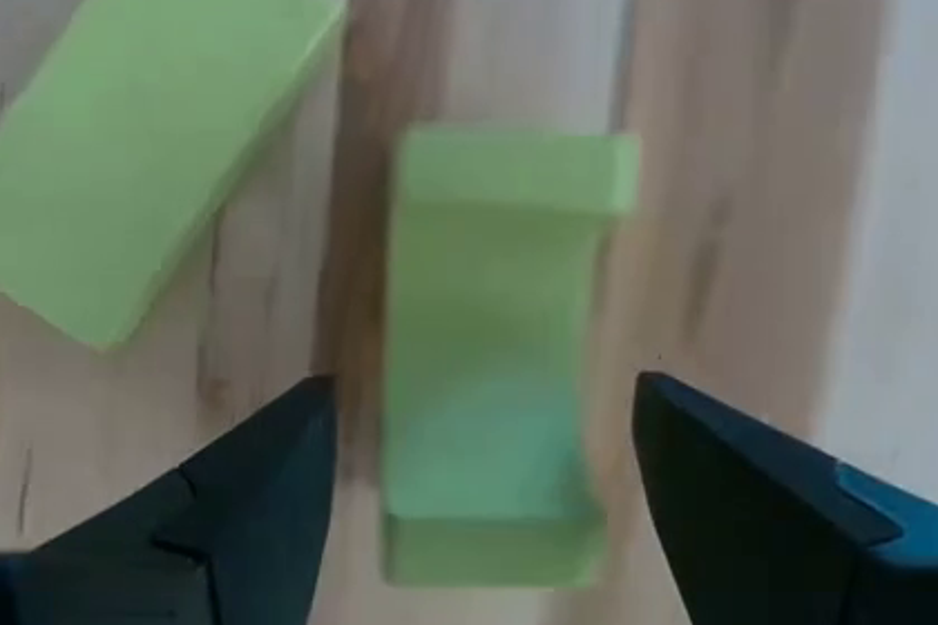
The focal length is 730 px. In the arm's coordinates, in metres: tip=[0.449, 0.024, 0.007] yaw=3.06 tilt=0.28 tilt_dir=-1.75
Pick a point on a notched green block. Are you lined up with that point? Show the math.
Notched green block: at (494, 344)
Where the gripper would land: (496, 405)
Offset right in the image ~ -0.001 m
Offset up in the image ~ 0.009 m
Image right, in the arm's axes = (cos(yaw), sin(yaw)) = (cos(3.06), sin(3.06)) = (-0.997, 0.082)
Image up, in the arm's axes = (-sin(yaw), cos(yaw)) = (-0.082, -0.997)
Move = offset right * image right + offset up * image up = -0.001 * (-0.997, 0.082) + 0.009 * (-0.082, -0.997) = (0.000, -0.009) m
New position = tip + move = (0.449, 0.024) + (0.000, -0.009) = (0.449, 0.015) m
Length of the move = sqrt(0.000**2 + (-0.009)**2) = 0.009 m
Lined up (within 0.02 m)? 0.009 < 0.02, so yes
